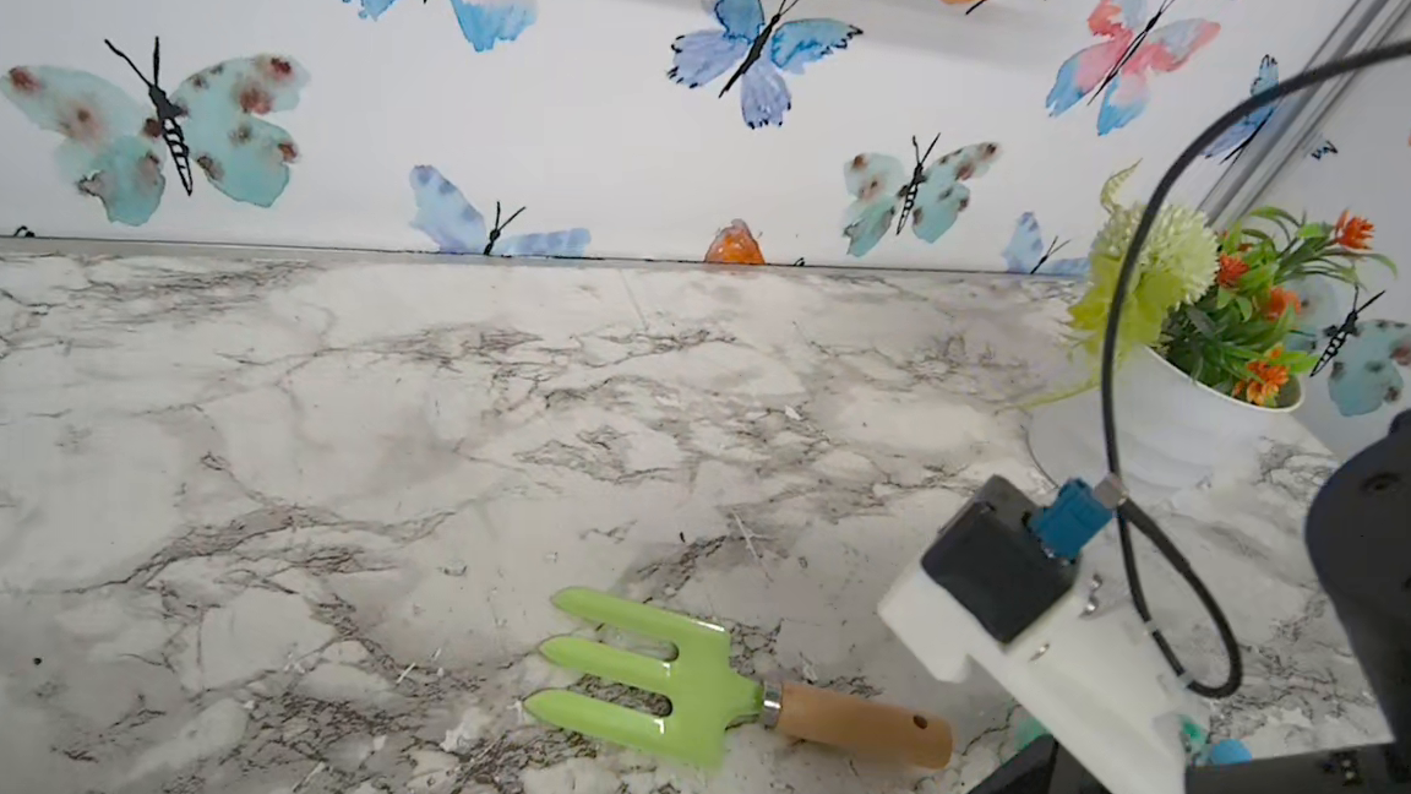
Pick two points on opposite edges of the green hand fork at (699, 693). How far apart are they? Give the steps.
Physical span: about 18.7 cm
Edge pixels: (541, 648), (945, 763)
Apparent span = sqrt((945 - 541)^2 + (763 - 648)^2) = 420 px
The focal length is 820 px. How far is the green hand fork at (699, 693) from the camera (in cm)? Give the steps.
Distance from the camera = focal length * physical span / apparent span = 820 * 18.7 / 420 = 36.5 cm
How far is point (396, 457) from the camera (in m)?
0.428
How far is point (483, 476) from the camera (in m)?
0.434
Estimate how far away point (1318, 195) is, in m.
0.763
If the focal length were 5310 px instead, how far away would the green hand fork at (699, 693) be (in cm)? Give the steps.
Distance from the camera = focal length * physical span / apparent span = 5310 * 18.7 / 420 = 236.4 cm
